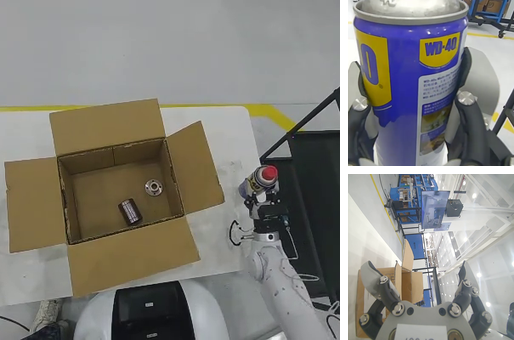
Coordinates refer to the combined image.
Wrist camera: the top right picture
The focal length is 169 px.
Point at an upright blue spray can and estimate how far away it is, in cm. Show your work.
Position in the image: (408, 80)
Opposite edges: (357, 43), (464, 45)
Span in pixels = √((464 − 357)² + (45 − 43)²) = 107 px
True span ≈ 5.5 cm
Depth = focal length × true span / span in pixels = 169 × 5.5 / 107 = 8.7 cm
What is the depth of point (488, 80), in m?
0.09
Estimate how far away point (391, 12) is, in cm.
7.5
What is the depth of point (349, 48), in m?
0.45
